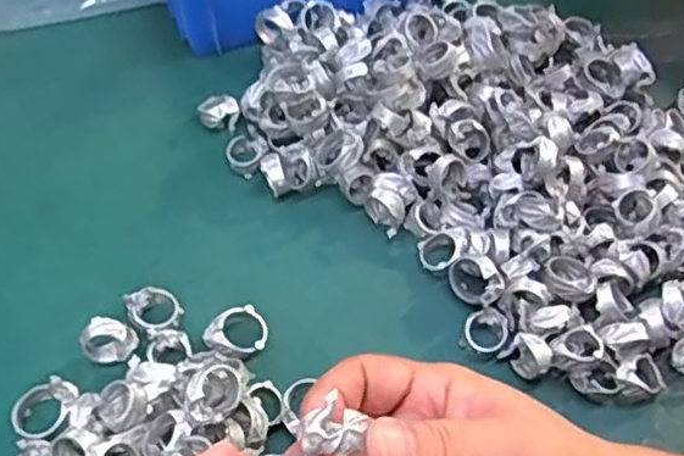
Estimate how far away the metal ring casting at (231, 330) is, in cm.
39.8
